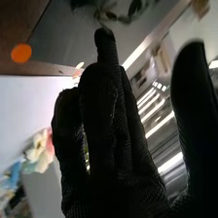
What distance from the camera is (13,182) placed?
0.904 feet

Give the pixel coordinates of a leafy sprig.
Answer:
(112, 14)

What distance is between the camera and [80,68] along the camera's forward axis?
0.172m

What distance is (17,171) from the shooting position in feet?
0.913
